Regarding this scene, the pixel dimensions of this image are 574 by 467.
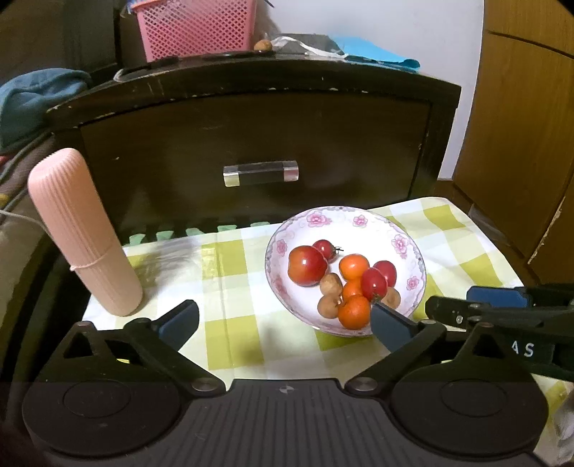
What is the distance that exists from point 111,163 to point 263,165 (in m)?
0.199

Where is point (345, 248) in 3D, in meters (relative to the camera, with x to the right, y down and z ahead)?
(0.075, 0.006, 0.339)

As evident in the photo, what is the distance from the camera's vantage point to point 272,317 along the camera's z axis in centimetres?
27.9

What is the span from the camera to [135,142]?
0.270 meters

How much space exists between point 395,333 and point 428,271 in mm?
251

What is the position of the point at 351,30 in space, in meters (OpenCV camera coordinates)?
(0.167, -0.550, 0.517)

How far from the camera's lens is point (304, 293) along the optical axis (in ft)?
0.953

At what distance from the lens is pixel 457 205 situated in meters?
0.869

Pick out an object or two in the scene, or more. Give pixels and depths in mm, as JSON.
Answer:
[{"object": "orange fruit", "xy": [354, 310], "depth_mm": 237}, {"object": "flowered bowl", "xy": [412, 251], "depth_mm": 302}, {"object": "pink ribbed case", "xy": [83, 230], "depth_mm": 180}, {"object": "checked cloth", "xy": [222, 259], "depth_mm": 333}]

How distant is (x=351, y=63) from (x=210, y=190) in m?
0.234

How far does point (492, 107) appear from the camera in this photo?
586 mm

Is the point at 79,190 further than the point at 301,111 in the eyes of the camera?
No

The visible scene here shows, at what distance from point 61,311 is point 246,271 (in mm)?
266

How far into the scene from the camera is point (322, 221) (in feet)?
1.156

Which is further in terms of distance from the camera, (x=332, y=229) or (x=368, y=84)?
(x=332, y=229)

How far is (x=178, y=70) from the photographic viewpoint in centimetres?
22.4

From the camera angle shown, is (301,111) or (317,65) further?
(301,111)

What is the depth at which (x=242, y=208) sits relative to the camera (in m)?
0.363
